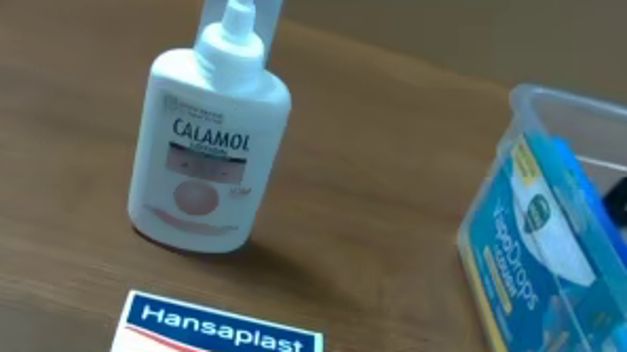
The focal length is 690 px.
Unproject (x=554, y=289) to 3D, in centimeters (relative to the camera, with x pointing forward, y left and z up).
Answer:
(31.4, -11.0, -5.3)

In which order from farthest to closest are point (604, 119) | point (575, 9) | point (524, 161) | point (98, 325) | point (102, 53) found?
1. point (575, 9)
2. point (102, 53)
3. point (604, 119)
4. point (524, 161)
5. point (98, 325)

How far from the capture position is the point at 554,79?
63.3 centimetres

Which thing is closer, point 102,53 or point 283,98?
point 283,98

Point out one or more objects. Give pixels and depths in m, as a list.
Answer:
- Calamol bottle (201, 127): 0.298 m
- blue box (547, 285): 0.319 m

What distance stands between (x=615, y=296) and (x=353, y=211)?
0.542 ft

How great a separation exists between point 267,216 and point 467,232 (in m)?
0.116

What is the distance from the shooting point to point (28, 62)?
441 millimetres

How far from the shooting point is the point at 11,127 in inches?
15.07

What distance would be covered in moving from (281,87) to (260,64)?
19 millimetres

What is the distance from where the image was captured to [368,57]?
0.599 m

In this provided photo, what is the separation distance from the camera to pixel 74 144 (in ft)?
1.271

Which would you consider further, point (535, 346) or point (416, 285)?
point (416, 285)

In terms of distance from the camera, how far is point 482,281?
0.371m

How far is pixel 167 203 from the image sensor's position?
32.5cm

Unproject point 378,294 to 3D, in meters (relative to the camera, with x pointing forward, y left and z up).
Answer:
(0.362, -0.035, -0.063)

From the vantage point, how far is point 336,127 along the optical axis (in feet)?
1.611

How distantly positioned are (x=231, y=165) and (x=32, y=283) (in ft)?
0.340
